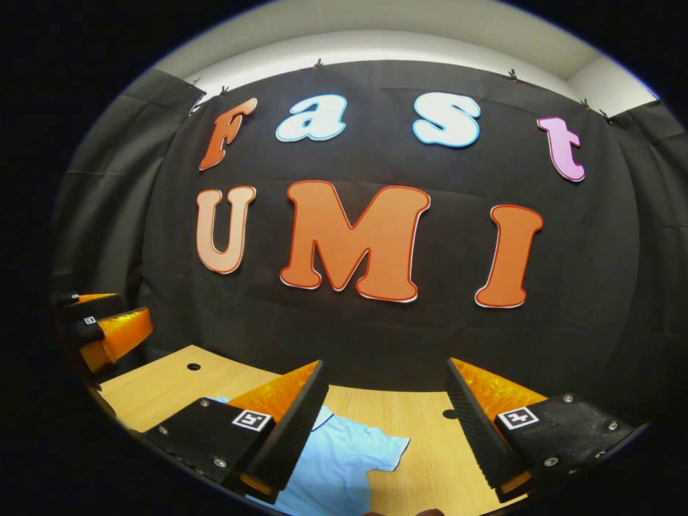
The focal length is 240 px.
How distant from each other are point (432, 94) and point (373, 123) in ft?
0.768

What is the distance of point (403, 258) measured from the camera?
1.695 feet

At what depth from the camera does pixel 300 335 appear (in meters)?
0.601

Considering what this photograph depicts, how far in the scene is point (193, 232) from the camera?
67.6 centimetres

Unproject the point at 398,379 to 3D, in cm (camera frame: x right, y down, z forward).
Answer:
(14.4, 39.7, 56.6)

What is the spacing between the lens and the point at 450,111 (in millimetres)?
487

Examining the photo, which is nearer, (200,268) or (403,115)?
(403,115)

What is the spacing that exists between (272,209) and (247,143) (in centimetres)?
32.7

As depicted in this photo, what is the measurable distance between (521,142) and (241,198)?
2.749 ft

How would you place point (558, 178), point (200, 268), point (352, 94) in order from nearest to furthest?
1. point (558, 178)
2. point (352, 94)
3. point (200, 268)

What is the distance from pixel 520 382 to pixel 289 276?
0.810 meters

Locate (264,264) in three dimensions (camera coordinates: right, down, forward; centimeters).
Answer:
(-21.5, 1.7, 59.8)

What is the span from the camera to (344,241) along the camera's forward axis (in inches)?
21.28

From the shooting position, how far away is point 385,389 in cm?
58.1

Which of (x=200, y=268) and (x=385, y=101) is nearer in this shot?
(x=385, y=101)

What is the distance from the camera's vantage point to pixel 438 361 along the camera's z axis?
0.534 meters

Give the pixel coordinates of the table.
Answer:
[424,423]

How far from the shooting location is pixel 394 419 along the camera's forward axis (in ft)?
1.458
